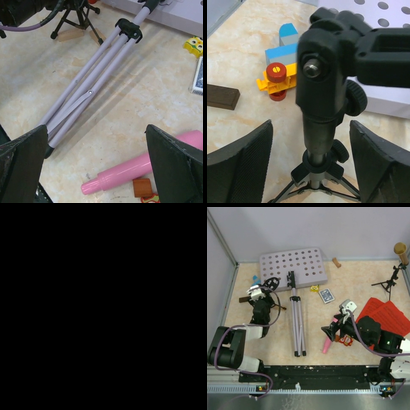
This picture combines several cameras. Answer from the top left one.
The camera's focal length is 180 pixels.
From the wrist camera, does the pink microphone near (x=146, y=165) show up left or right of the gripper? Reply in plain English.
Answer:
To reach the pink microphone near (x=146, y=165), the hand has to go right.
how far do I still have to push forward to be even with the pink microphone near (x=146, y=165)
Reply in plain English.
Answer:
The gripper's remaining advance to be level with the pink microphone near (x=146, y=165) is 39 millimetres.
